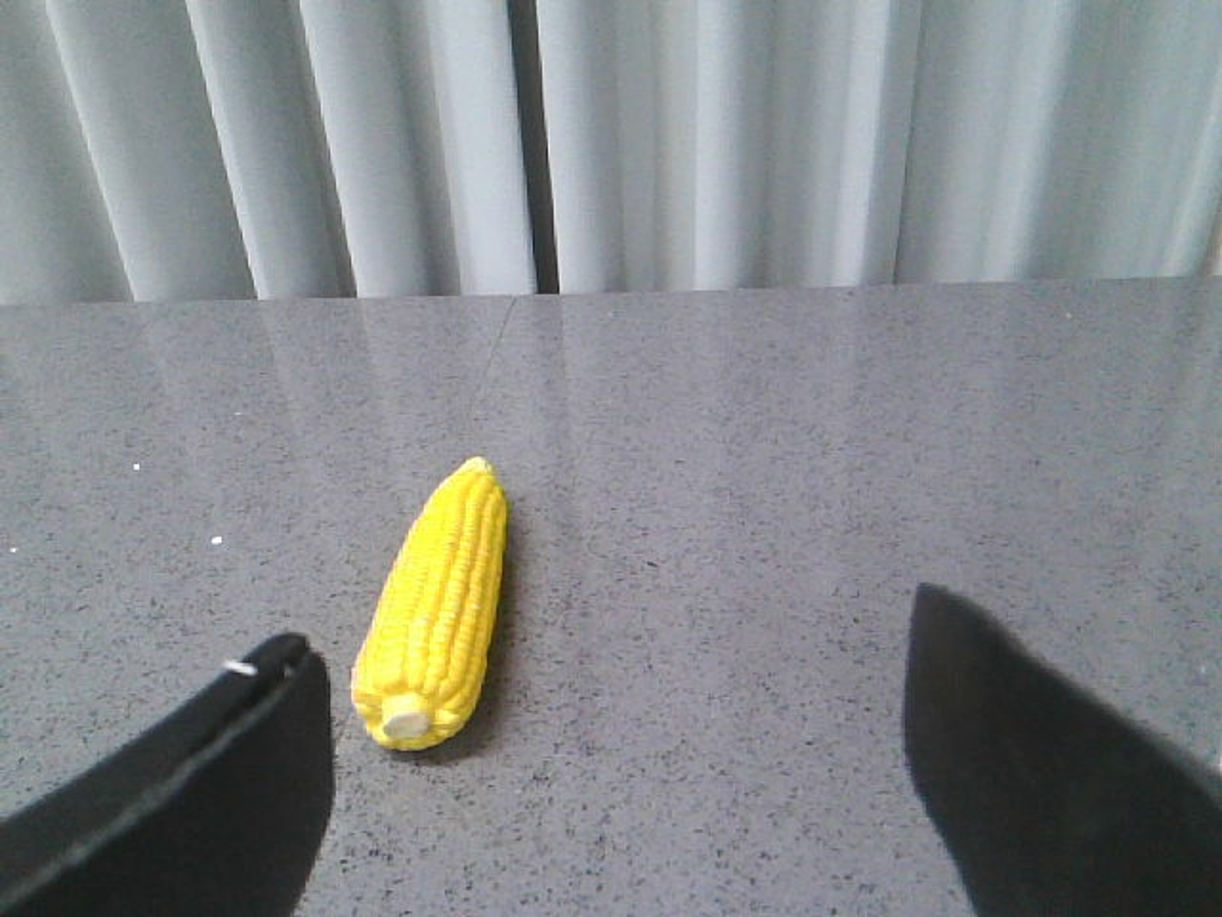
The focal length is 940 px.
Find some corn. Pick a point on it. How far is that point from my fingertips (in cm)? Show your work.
Where the fingertips would meet: pixel (628, 694), depth ≈ 11.7 cm
Corn: pixel (417, 673), depth ≈ 34.9 cm
Forward = object depth - fingertip depth = 34.9 - 11.7 = 23.2 cm
Right of the fingertips ≈ -7.2 cm
Down from the fingertips ≈ 5.6 cm
Total distance = √(forward² + right² + down²) = √(23.2² + (-7.2)² + 5.6²) = 24.9 cm
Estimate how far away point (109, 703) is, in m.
0.40
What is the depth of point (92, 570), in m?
0.48
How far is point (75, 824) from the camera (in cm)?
7.4
